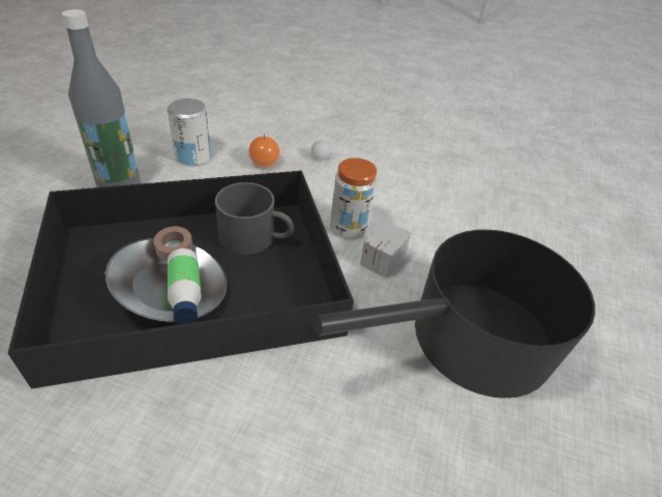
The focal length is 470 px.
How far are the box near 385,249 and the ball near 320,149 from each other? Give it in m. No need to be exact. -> 0.32
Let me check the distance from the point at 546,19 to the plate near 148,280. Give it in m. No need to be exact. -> 1.86
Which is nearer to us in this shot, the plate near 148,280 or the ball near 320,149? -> plate
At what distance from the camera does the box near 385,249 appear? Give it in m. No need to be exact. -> 0.71
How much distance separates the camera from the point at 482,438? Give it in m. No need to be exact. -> 0.56
